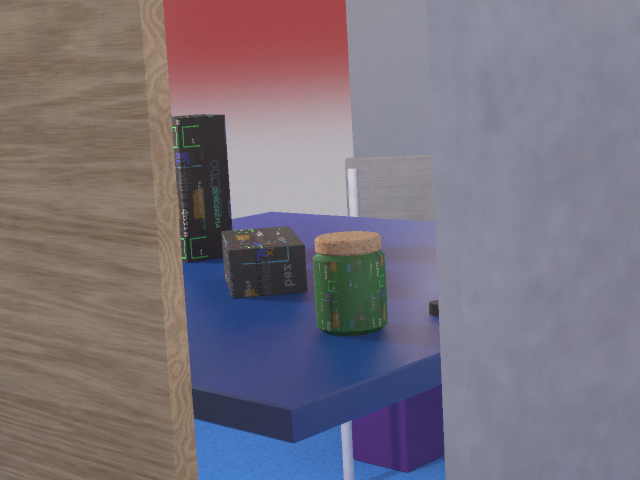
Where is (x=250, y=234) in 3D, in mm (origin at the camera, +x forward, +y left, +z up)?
(1456, 88, 7)

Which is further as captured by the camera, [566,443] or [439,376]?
[439,376]

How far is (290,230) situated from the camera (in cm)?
147.2

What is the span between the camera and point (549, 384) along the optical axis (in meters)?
0.852

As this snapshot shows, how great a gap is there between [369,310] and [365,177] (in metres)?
2.210

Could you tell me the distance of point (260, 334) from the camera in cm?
115.8

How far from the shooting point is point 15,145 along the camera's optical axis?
87.8 centimetres

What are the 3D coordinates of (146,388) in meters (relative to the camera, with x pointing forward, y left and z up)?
(0.813, 0.122, -0.105)

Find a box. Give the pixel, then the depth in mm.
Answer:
[202, 184], 1613 mm

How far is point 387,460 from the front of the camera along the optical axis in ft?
10.517

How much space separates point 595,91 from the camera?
876 millimetres

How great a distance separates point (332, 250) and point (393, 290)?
24.1cm

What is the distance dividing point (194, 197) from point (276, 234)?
0.211m

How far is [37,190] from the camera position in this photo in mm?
867

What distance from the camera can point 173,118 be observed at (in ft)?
5.227

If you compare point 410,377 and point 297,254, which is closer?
point 410,377

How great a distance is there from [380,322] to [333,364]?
0.121 m

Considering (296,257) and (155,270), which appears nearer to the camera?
(155,270)
